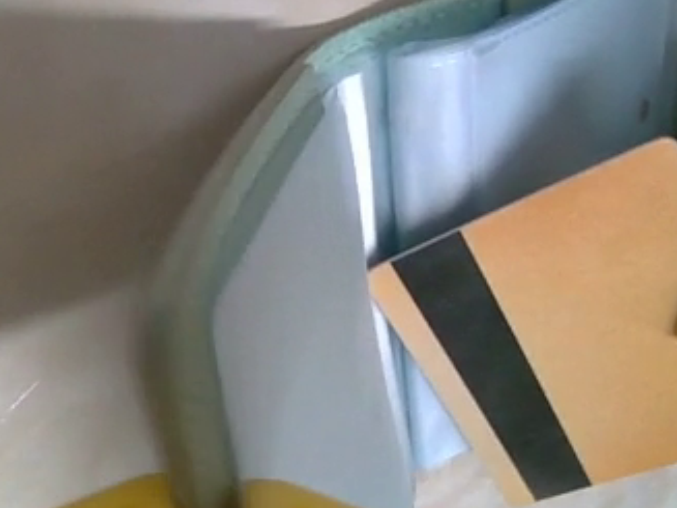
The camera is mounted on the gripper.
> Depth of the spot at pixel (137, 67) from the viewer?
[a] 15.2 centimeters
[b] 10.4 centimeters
b
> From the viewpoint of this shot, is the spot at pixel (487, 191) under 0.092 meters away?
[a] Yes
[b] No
b
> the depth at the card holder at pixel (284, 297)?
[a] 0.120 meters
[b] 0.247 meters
a
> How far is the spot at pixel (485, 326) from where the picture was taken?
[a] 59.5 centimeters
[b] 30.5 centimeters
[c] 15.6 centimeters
c
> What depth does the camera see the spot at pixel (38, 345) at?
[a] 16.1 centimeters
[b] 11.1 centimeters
b
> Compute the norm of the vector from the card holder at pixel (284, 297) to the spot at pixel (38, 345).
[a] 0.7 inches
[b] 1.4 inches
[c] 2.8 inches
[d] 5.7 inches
b
